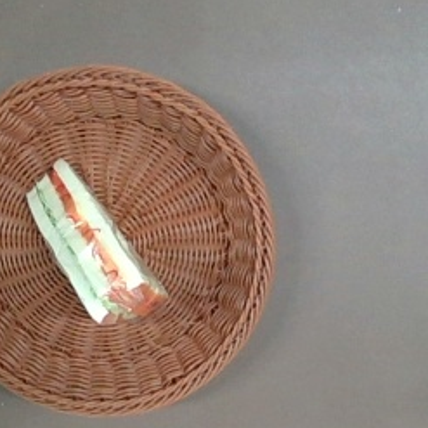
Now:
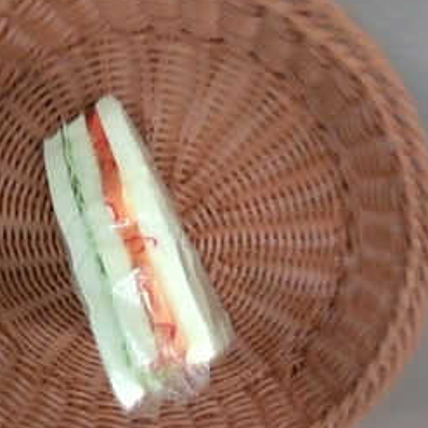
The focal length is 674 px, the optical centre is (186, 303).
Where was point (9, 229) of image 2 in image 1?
[13, 256]
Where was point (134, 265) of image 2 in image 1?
[89, 243]
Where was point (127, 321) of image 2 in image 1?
[90, 273]
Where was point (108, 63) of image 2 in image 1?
[56, 142]
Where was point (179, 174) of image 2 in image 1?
[111, 198]
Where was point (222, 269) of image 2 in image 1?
[150, 253]
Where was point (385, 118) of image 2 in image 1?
[217, 138]
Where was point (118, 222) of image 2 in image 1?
[76, 223]
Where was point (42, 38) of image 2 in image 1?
[15, 136]
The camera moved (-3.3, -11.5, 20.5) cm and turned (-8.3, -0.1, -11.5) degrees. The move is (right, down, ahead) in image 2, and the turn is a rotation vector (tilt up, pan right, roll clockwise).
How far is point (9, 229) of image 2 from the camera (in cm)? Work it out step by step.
Match in image 1: (13, 256)
Lens distortion: small
Without the rotation = (13, 256) rotated by (8.3, 0.1, 11.5) degrees = (33, 122)
Parallax in y = 122 - 229 = -107 px
Pixels from centre = 122 - 303 = -181 px
Depth = (focal length * move down - pixels from centre * move ahead) / parallax = (674 * (-11.5) - (-181) * 20.5) / (-107) = (-7751 - (-3710.5)) / (-107) = -4040.5 / (-107) = 37.8 cm
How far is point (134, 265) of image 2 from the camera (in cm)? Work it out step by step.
Match in image 1: (89, 243)
Lens distortion: small
Without the rotation = (89, 243) rotated by (8.3, 0.1, 11.5) degrees = (112, 125)
Parallax in y = 125 - 265 = -140 px
Pixels from centre = 125 - 303 = -178 px
Depth = (focal length * move down - pixels from centre * move ahead) / parallax = (674 * (-11.5) - (-178) * 20.5) / (-140) = (-7751 - (-3649)) / (-140) = -4102 / (-140) = 29.3 cm
